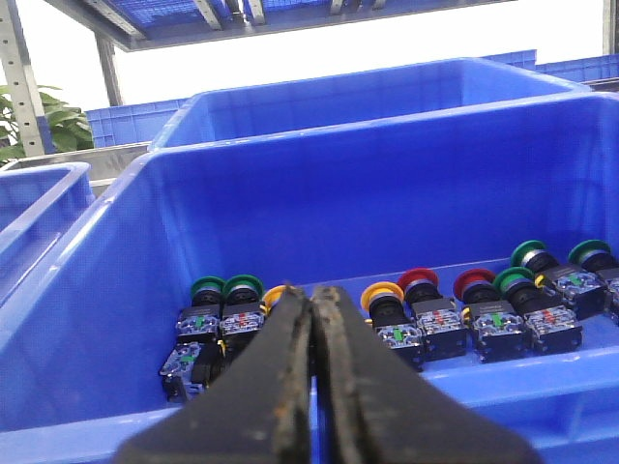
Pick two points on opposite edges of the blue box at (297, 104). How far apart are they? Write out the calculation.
Physical size ~ 42.8 cm
Edge pixels: (167, 122), (534, 73)
Size in the image = sqrt((534 - 167)**2 + (122 - 73)**2) = 370 px
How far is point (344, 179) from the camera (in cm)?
43.9
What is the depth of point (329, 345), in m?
0.09
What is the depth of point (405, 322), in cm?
37.8
